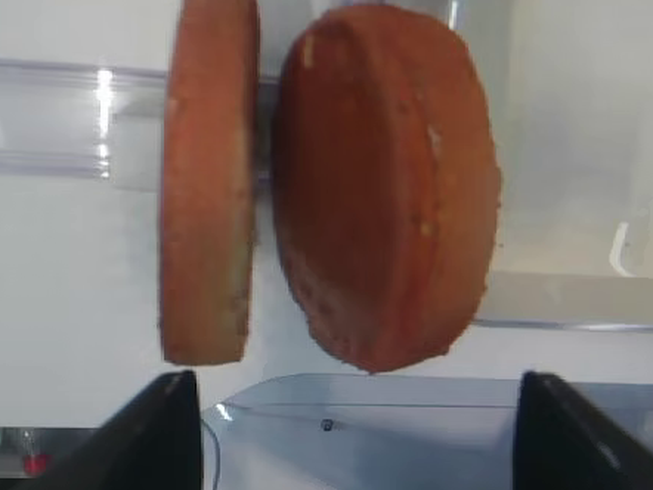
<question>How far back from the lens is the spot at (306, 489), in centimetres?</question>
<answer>56.4 centimetres</answer>
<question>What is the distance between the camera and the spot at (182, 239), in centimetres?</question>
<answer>14.1 centimetres</answer>
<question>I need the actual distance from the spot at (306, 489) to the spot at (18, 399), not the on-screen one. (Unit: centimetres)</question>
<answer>34.3 centimetres</answer>
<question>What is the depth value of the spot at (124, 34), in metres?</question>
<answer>0.222 metres</answer>
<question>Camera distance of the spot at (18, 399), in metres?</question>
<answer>0.262 metres</answer>
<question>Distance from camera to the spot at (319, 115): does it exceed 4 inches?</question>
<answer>yes</answer>
